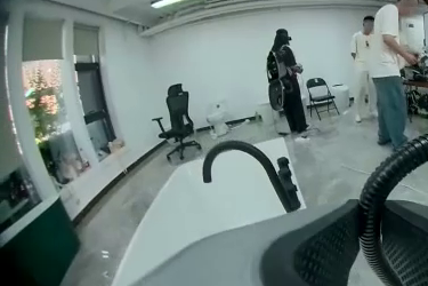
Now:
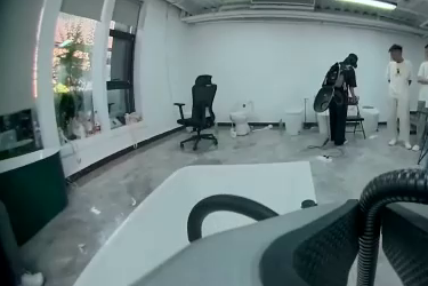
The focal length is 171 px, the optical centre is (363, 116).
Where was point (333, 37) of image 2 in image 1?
[293, 20]
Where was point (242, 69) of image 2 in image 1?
[208, 70]
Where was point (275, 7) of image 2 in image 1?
[230, 2]
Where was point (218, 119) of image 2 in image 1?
[196, 125]
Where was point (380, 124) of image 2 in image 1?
[351, 99]
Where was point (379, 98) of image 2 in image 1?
[347, 74]
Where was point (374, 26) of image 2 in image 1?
[332, 4]
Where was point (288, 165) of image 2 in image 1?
[266, 143]
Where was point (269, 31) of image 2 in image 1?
[228, 27]
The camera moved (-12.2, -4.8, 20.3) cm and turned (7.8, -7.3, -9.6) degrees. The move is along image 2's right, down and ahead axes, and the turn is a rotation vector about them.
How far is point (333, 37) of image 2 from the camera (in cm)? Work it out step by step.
Same point in image 1: (293, 20)
Lens distortion: too large to triangulate
Depth ≈ 376.3 cm
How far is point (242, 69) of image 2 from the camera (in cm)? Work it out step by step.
Same point in image 1: (208, 70)
Lens distortion: too large to triangulate
Depth ≈ 327.3 cm
